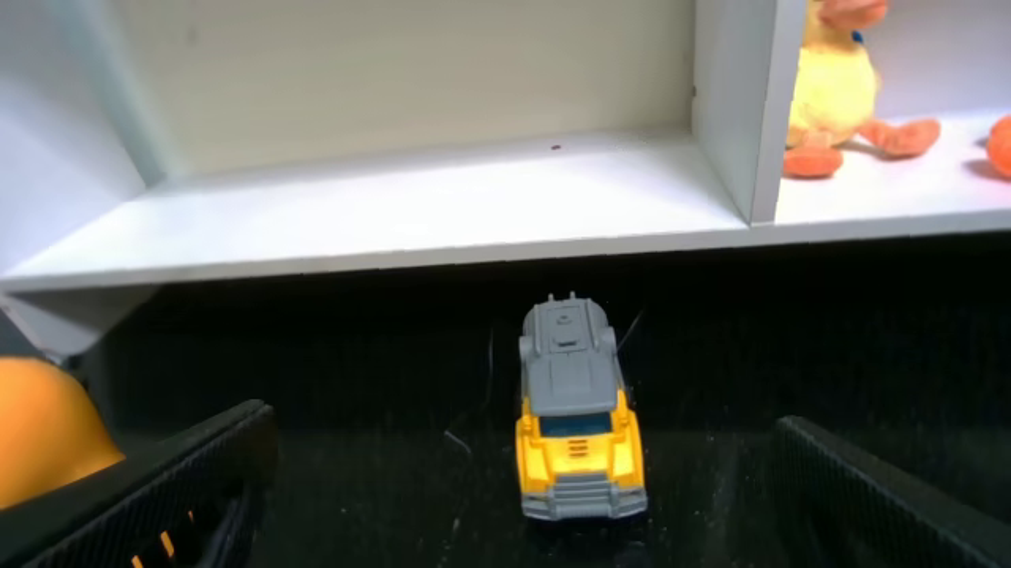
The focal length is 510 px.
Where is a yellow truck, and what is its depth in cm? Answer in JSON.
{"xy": [577, 425], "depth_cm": 22.9}
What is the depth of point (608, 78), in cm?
43.3
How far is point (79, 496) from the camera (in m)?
0.063
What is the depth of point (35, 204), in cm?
41.4
